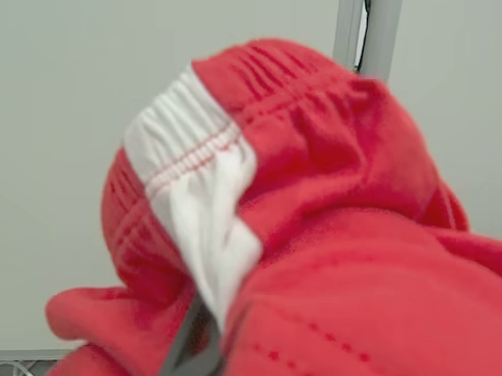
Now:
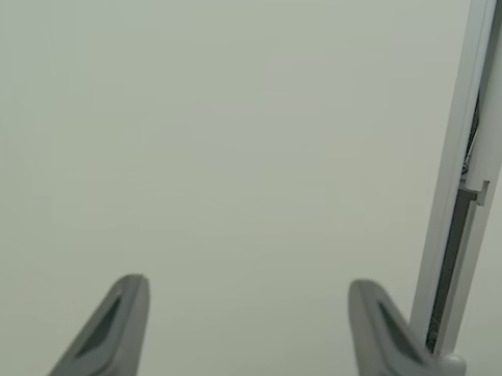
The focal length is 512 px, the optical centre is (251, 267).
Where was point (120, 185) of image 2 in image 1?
[2, 108]
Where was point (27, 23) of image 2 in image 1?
out of view
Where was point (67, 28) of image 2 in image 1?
out of view
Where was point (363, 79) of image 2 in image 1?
out of view
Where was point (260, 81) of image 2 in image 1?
out of view
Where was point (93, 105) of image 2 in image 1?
out of view
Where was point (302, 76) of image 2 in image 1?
out of view
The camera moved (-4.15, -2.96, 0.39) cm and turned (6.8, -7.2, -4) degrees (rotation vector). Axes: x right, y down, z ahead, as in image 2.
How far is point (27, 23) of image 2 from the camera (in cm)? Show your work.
Same point in image 1: out of view, so can't triangulate
Depth by eye ~ 64.0 cm
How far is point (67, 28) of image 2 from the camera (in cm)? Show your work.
Same point in image 1: out of view, so can't triangulate
Depth by eye ~ 63.9 cm
